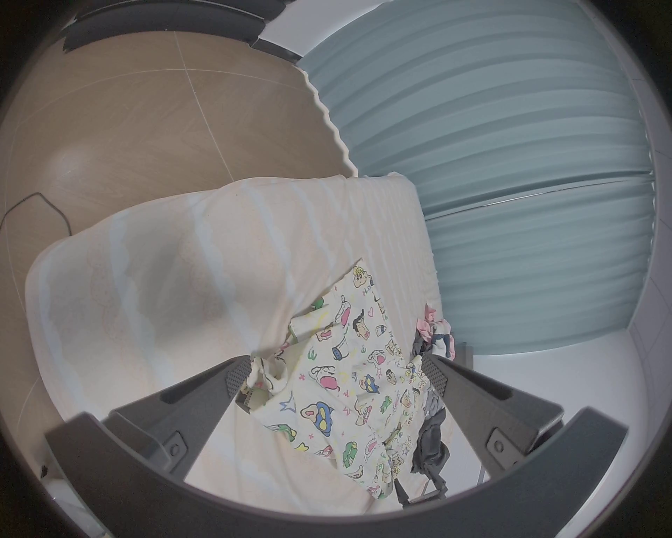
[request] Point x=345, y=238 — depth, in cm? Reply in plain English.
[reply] Depth: 32.4 centimetres.
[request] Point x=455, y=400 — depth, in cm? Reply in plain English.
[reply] Depth: 5.9 centimetres.
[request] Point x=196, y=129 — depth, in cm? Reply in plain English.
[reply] Depth: 46.3 centimetres.
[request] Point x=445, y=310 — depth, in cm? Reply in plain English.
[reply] Depth: 158.3 centimetres.
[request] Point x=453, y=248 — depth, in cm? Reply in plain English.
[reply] Depth: 126.1 centimetres.
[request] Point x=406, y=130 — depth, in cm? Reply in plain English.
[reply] Depth: 101.6 centimetres.
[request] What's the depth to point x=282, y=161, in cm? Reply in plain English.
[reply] Maybe 78.3 centimetres.
